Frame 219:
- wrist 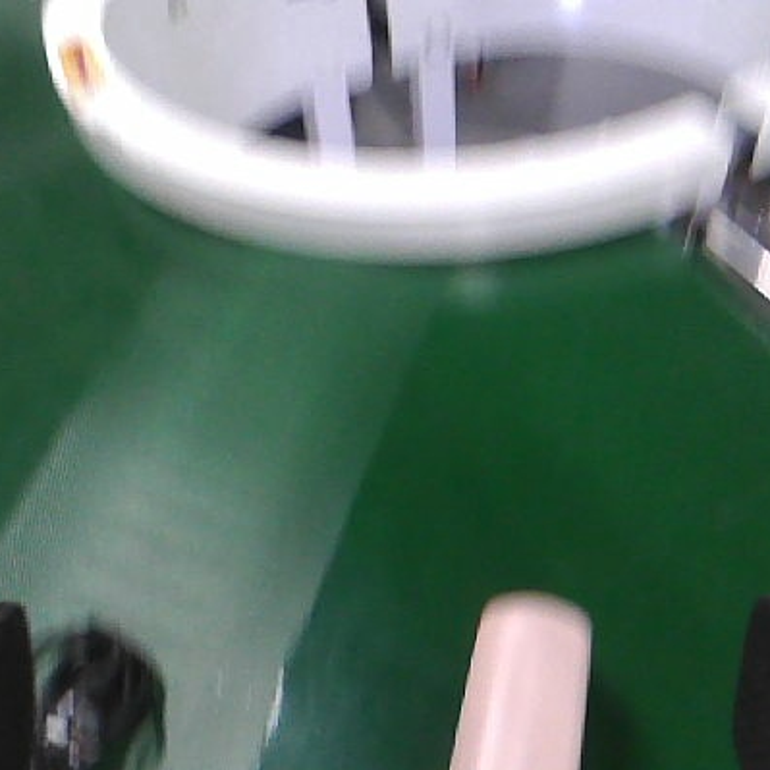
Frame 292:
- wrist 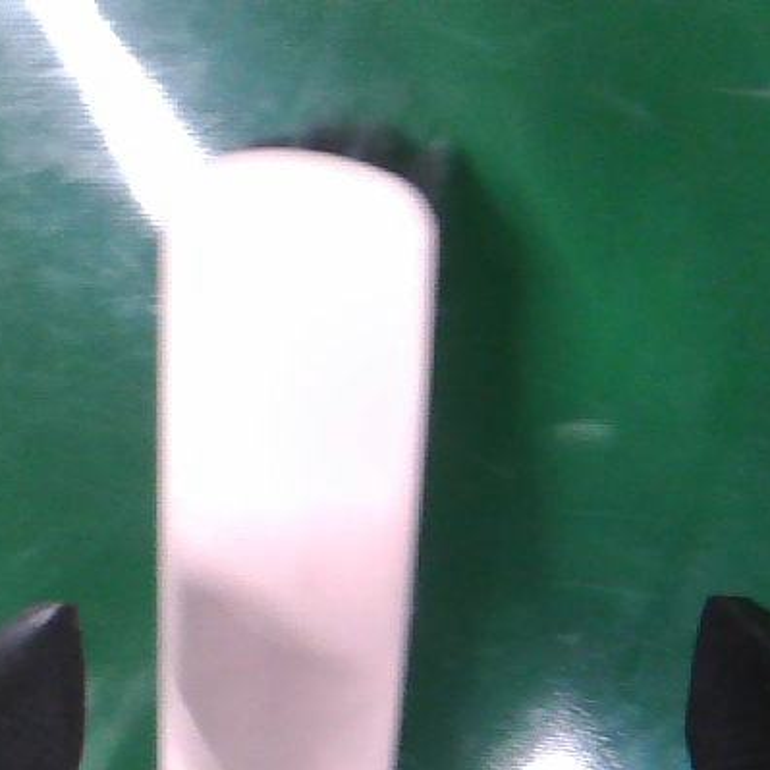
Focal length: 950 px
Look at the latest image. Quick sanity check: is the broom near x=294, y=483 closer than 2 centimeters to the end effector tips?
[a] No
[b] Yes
a
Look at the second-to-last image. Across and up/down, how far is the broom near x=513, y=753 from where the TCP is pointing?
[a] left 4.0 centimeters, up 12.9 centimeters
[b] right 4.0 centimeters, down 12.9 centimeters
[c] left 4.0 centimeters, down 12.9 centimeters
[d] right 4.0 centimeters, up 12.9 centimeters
b
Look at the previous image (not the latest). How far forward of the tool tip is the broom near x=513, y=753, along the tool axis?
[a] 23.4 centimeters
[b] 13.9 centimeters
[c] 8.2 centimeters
b
